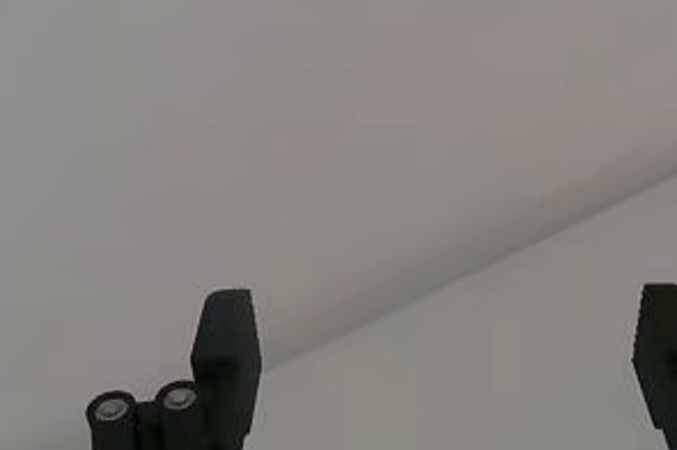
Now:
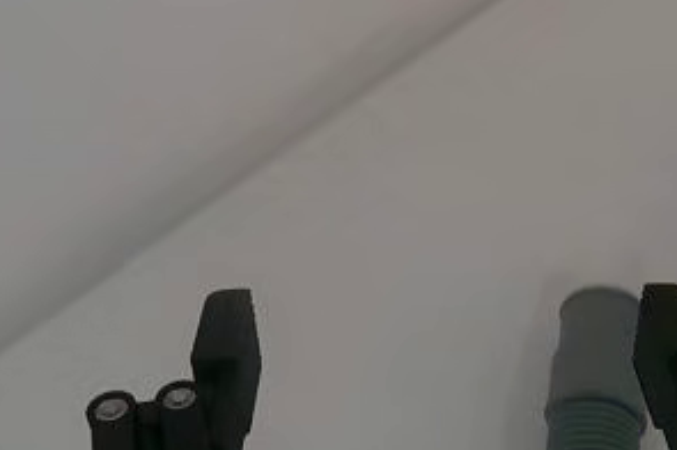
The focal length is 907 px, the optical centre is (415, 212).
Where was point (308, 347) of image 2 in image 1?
[512, 411]
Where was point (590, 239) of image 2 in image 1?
out of view
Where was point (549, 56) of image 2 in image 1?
out of view
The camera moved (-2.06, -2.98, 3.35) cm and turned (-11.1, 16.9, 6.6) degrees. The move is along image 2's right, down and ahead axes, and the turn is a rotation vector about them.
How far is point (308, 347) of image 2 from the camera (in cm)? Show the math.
In image 1: (512, 411)
Lens distortion: small
Without the rotation = (512, 411) rotated by (11.1, -16.9, -6.6) degrees = (255, 236)
Shift in y = 236 - 347 = -111 px
Pixels from centre = 236 - 212 = 24 px
Depth = (focal length * move down - pixels from centre * move ahead) / shift = (907 * (-2.98) - 24 * 3.35) / (-111) = (-2702.86 - 80.4) / (-111) = -2783.26 / (-111) = 25.1 cm
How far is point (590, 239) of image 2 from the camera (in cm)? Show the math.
In image 1: out of view, so can't triangulate
Estimated depth ≈ 28.1 cm
